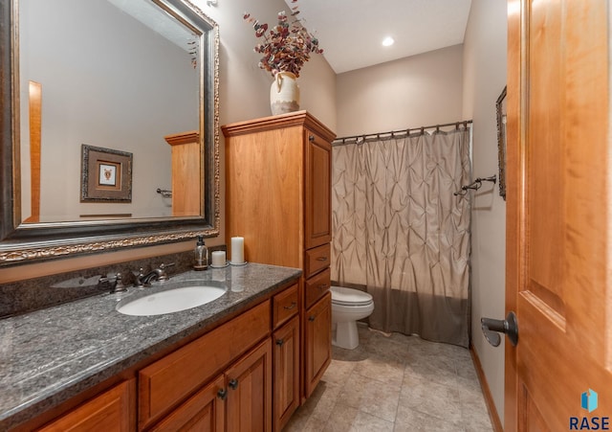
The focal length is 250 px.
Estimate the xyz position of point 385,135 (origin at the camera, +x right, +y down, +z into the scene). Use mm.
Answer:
(885, -890, 2730)

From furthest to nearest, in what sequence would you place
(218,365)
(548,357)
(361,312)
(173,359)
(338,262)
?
(338,262) > (361,312) > (218,365) > (173,359) > (548,357)

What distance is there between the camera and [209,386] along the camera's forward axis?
2.66 ft

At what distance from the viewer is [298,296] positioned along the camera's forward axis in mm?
1383

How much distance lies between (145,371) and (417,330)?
95.7 inches

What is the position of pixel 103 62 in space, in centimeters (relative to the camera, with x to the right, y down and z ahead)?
(-84, -63, 102)

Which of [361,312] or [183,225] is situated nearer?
[183,225]

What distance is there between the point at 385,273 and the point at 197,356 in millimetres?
2072

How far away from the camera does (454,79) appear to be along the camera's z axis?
2633 millimetres

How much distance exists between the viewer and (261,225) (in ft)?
4.96

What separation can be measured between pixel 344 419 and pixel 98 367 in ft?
4.76

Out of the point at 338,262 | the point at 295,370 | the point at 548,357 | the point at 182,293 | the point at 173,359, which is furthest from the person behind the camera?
the point at 338,262

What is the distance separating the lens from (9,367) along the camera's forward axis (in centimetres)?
52

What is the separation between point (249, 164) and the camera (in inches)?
60.6

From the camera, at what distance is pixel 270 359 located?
112 centimetres

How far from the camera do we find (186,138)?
137 cm

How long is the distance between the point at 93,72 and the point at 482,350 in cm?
274

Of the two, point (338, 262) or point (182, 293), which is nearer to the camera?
point (182, 293)

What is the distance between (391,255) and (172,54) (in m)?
2.31

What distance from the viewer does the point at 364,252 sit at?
257 cm

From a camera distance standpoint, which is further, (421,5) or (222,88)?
(421,5)

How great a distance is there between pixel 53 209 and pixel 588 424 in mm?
1467

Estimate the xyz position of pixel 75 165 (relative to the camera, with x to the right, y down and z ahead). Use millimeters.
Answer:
(-892, -196, 952)
